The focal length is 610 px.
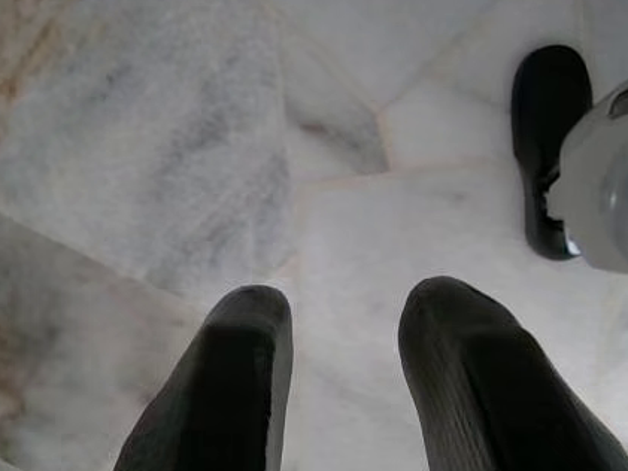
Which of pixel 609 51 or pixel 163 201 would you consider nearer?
pixel 609 51

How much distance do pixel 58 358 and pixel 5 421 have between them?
140mm

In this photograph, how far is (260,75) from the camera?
64.5cm

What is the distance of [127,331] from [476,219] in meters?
0.433

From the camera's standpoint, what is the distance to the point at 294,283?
0.684 meters

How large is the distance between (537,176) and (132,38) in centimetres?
44.7

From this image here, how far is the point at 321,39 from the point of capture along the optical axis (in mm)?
626

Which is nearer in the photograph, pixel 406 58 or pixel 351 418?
pixel 406 58

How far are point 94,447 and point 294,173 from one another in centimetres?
45.9

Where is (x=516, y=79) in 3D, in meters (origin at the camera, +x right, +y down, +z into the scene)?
(0.197, -0.151, 0.599)

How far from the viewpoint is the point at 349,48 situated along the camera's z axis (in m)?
0.623

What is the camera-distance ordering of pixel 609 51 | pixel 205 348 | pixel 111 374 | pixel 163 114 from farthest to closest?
pixel 111 374, pixel 163 114, pixel 609 51, pixel 205 348

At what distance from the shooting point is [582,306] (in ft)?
2.075

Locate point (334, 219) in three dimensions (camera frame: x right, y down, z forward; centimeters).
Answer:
(2.2, -1.6, 66.1)

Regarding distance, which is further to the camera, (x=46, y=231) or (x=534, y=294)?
(x=46, y=231)

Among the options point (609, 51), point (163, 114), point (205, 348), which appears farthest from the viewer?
point (163, 114)

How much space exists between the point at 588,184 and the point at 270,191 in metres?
0.407

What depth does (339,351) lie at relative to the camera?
2.264ft

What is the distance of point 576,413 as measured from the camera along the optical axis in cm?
6.5

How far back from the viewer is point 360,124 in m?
0.636

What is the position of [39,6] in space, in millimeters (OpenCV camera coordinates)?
(-305, -254, 678)

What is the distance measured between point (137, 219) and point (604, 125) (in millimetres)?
540

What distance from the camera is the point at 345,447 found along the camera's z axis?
0.711m
